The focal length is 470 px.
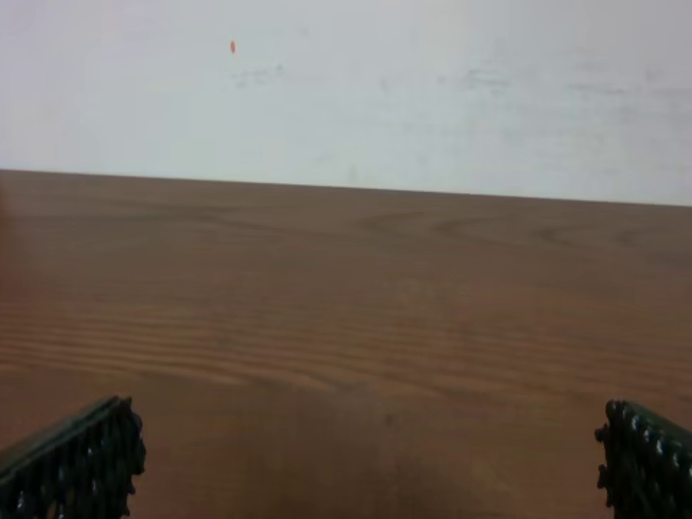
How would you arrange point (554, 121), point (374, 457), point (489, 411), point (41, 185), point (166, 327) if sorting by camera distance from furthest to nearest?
point (41, 185) → point (554, 121) → point (166, 327) → point (489, 411) → point (374, 457)

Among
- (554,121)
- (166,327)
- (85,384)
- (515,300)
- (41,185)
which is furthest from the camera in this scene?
(41,185)

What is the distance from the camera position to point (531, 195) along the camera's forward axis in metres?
0.596

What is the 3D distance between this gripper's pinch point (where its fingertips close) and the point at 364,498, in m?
0.183

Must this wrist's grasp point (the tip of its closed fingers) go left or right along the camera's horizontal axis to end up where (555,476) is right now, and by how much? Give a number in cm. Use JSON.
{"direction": "right", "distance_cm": 11.5}

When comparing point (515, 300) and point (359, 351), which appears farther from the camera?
point (515, 300)

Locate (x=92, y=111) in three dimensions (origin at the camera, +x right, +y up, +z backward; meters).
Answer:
(-0.309, 0.181, -0.596)

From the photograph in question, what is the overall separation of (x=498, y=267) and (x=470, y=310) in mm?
80

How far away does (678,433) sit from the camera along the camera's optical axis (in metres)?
0.072

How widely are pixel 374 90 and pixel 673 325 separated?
0.393m

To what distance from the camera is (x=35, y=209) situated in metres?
0.548

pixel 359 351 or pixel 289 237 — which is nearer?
pixel 359 351

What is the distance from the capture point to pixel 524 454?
27.2cm

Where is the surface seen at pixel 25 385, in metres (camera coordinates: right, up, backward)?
(-0.211, -0.083, -0.322)

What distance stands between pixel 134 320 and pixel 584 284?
0.395 metres

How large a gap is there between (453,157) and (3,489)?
1.864 ft

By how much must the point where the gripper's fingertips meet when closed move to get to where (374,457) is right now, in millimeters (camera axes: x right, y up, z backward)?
(10, -82, -177)

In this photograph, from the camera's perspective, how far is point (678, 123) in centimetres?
53.4

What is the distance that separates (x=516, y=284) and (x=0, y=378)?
0.405 m

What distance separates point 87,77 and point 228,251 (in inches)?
11.78

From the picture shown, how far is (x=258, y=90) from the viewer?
561mm

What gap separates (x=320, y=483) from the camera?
0.260 metres

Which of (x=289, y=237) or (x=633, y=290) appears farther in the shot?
(x=289, y=237)

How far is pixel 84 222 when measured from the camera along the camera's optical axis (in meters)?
0.522

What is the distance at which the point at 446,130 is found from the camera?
56.5 centimetres

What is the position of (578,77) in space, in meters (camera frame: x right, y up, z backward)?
(0.269, 0.211, -0.519)

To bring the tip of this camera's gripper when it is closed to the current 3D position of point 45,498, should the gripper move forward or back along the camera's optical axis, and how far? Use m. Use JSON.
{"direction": "back", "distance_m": 0.022}
